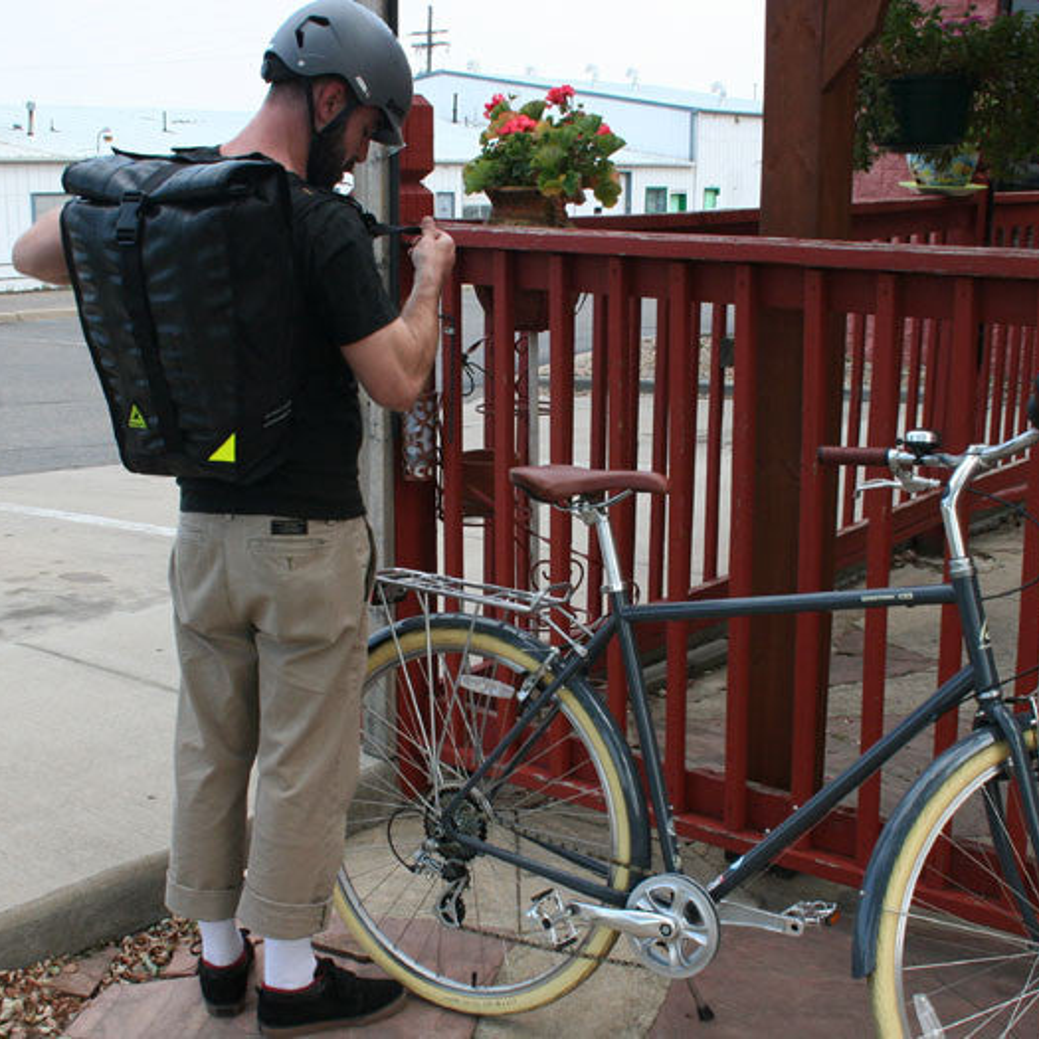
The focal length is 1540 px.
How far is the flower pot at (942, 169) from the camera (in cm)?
637.9
